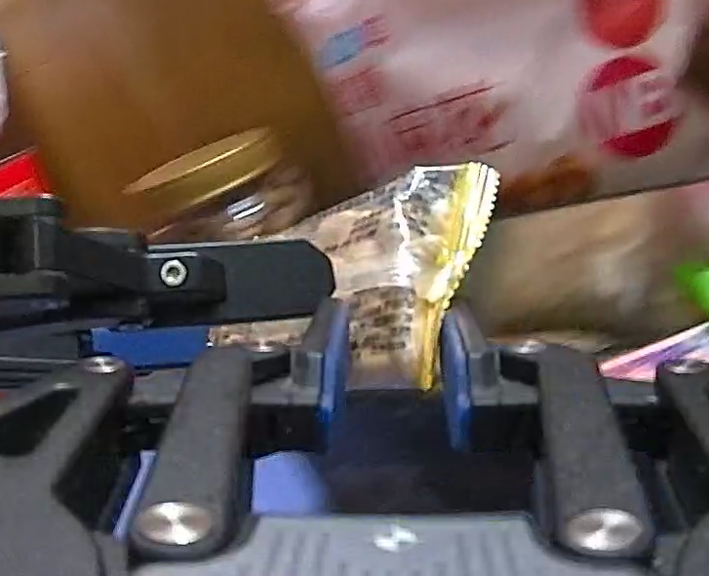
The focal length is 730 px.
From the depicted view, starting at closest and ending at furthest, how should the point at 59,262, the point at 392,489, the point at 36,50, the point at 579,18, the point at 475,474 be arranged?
1. the point at 59,262
2. the point at 475,474
3. the point at 392,489
4. the point at 579,18
5. the point at 36,50

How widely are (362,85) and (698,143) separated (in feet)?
0.532

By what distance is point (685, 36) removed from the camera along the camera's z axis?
25.5 centimetres

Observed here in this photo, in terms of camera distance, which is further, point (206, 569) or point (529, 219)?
point (529, 219)

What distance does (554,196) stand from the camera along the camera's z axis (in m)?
0.296

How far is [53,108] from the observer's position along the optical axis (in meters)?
0.499

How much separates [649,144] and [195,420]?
0.241 meters

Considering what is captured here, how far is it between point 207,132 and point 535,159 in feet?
0.794

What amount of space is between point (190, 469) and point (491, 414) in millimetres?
42

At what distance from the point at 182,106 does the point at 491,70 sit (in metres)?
0.233

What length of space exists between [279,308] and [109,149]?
0.395 metres

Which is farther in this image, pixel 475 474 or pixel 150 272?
pixel 475 474

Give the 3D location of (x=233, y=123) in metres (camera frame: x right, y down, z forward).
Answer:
(-0.077, -0.103, 0.448)

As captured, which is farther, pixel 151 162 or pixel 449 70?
pixel 151 162

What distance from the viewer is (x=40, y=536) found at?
5.8cm

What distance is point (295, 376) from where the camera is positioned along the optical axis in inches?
4.04

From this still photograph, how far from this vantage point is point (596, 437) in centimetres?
7.6

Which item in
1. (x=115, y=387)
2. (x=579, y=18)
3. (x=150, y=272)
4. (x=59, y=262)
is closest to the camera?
(x=115, y=387)

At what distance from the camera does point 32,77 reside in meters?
0.494

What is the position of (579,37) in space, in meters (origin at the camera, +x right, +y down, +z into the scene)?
(0.095, -0.103, 0.280)

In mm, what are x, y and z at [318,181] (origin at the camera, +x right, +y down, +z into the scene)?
(-22, -64, 437)

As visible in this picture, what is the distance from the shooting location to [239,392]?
8.7cm

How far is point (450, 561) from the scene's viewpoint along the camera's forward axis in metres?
0.058
